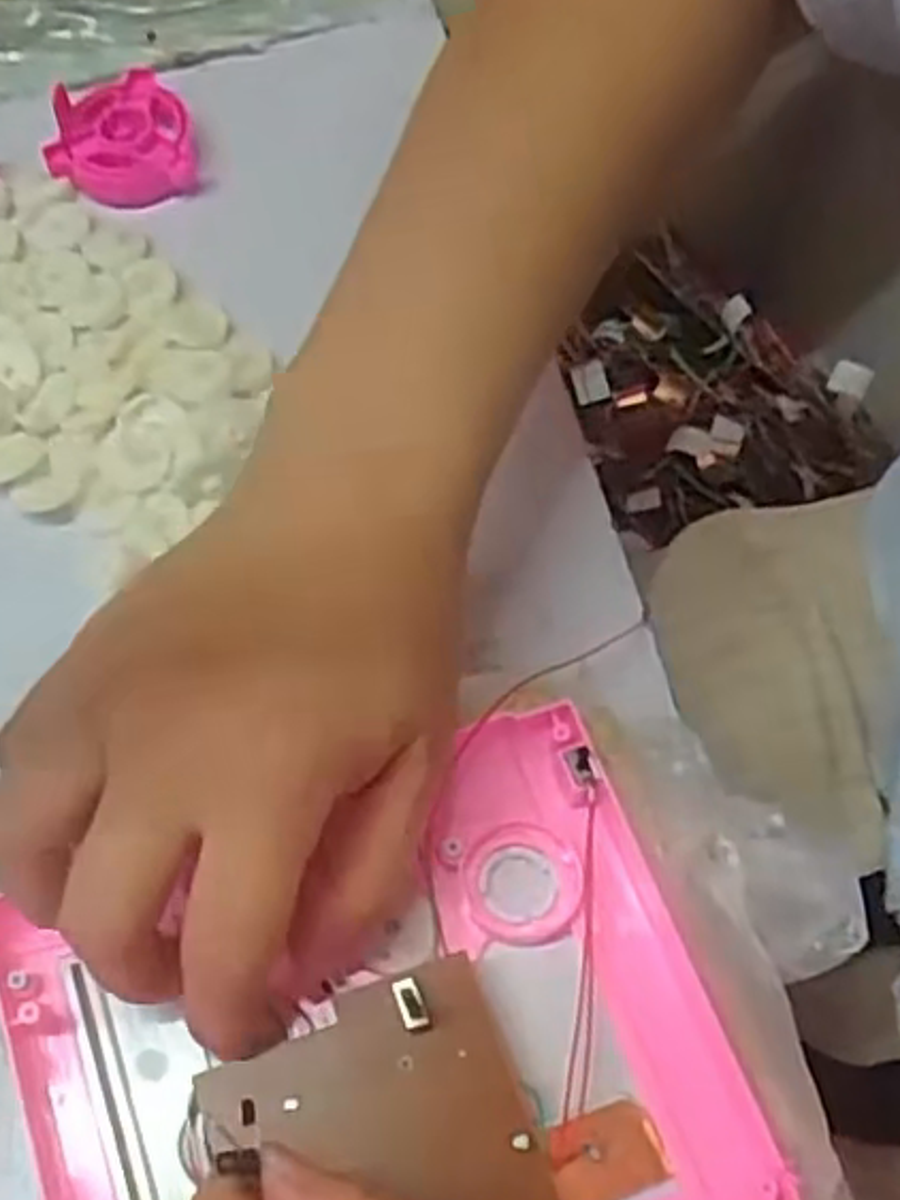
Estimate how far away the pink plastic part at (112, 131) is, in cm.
44.5
